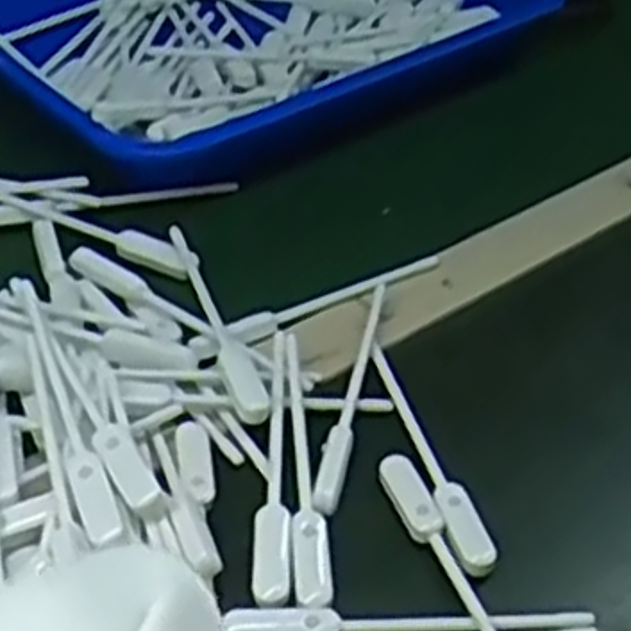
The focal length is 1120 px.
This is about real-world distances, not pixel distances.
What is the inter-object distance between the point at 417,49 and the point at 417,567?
415 mm

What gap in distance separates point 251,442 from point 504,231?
0.684ft

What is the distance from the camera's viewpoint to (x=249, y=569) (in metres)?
0.436

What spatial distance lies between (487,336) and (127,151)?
0.716 ft

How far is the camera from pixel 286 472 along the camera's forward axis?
1.550 ft

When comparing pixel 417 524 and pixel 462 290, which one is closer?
pixel 417 524

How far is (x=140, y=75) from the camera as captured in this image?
28.15 inches

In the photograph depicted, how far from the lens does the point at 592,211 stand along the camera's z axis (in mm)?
650

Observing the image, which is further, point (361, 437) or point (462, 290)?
point (462, 290)

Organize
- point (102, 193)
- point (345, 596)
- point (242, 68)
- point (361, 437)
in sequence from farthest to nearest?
point (242, 68) > point (102, 193) > point (361, 437) > point (345, 596)

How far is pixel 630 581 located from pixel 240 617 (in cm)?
16.1

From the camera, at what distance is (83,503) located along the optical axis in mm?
433

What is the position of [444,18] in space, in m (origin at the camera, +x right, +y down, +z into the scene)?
(0.090, -0.205, 0.796)

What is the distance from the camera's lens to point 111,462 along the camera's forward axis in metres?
0.448

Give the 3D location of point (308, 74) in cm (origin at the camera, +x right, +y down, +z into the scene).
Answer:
(-0.4, -15.2, 72.8)

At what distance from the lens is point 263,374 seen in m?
0.511

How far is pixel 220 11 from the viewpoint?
0.802m

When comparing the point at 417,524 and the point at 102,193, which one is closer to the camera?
the point at 417,524

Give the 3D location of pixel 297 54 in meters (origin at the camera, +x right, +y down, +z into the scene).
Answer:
(-0.011, -0.169, 0.749)

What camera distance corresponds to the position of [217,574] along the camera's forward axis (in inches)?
16.97

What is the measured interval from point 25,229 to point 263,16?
0.894 ft

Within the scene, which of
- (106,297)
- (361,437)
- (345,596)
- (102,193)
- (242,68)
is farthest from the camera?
(242,68)

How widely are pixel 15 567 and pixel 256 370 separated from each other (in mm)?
143
